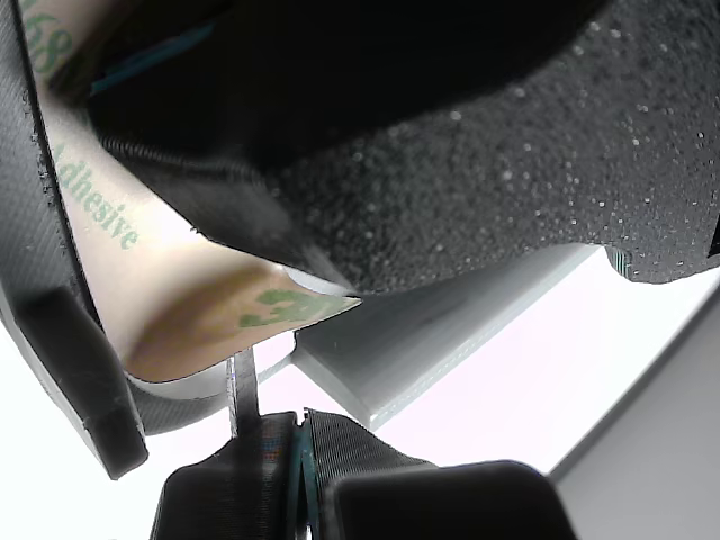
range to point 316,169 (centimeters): 6.0
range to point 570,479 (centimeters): 70.6
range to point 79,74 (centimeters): 7.5
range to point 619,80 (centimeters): 5.6
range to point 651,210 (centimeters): 7.9
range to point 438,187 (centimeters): 6.6
